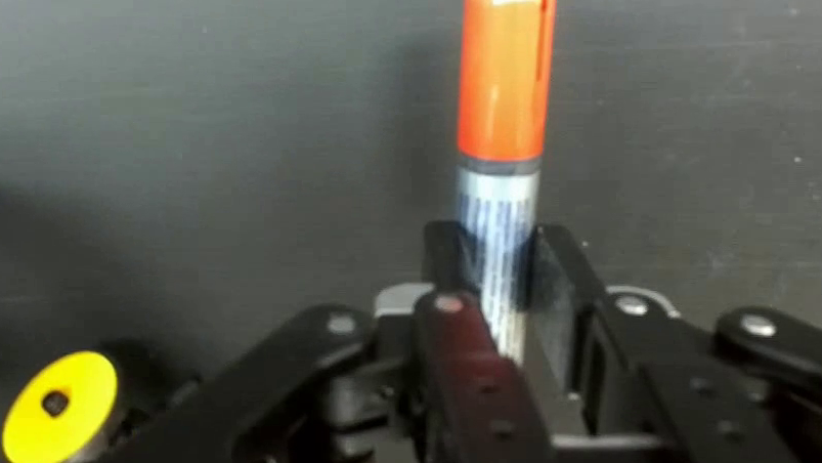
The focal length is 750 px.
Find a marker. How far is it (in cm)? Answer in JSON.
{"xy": [510, 2], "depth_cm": 14.8}
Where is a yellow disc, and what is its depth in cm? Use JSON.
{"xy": [46, 432], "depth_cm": 19.5}
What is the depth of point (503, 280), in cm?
16.9
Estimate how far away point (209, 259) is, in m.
0.23
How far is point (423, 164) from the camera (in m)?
0.22
